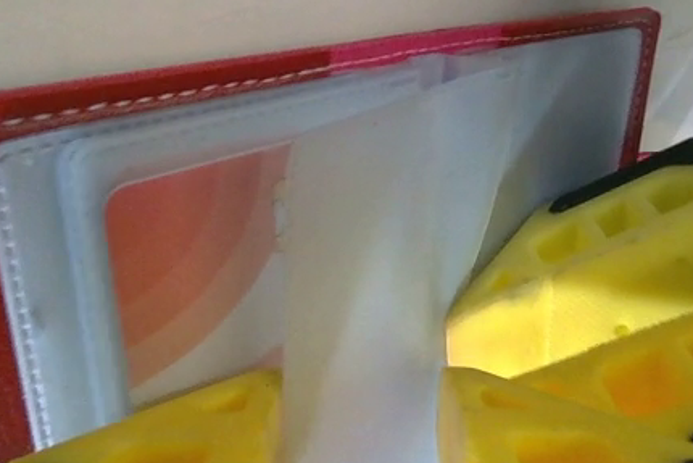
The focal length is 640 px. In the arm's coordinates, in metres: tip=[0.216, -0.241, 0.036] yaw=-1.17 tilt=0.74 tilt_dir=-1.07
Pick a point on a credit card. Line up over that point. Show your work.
Credit card: at (200, 254)
Going straight down, the gripper lands at: (306, 355)
Error right in the image ≈ -0.015 m
Error up in the image ≈ 0.025 m
Image right, in the arm's axes = (cos(yaw), sin(yaw)) = (cos(-1.17), sin(-1.17)) = (0.390, -0.921)
Image up, in the arm's axes = (-sin(yaw), cos(yaw)) = (0.921, 0.390)
Move = error right × image right + error up × image up = -0.015 × (0.390, -0.921) + 0.025 × (0.921, 0.390) = (0.017, 0.024) m
Target = tip + move = (0.216, -0.241) + (0.017, 0.024) = (0.233, -0.217) m
Distance to move = √(0.017² + 0.024²) = 0.029 m
Lined up to begin with (within 0.02 m)? 0.029 ≥ 0.02, so no
